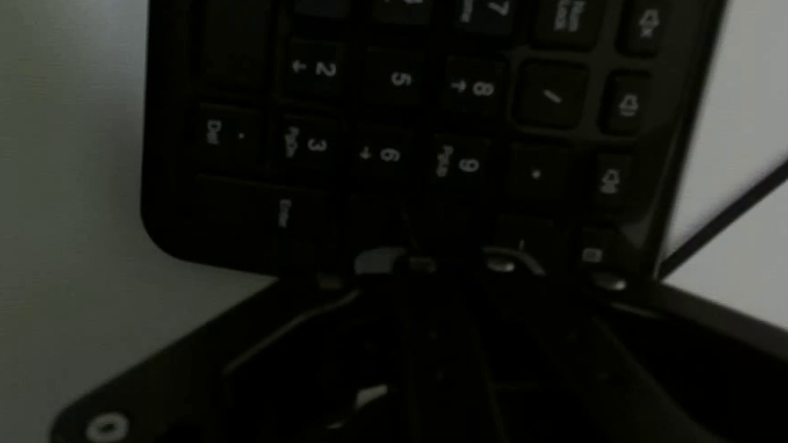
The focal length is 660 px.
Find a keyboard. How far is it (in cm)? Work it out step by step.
Location: (435, 14)
Edges: (148, 57), (709, 61)
Size in pixels = √((709 - 148)² + (61 - 57)²) = 561 px
Physical size ≈ 13.5 cm
Depth = focal length × physical size / size in pixels = 660 × 13.5 / 561 = 15.9 cm
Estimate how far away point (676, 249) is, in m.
0.191
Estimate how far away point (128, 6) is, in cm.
17.7
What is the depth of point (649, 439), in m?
0.074
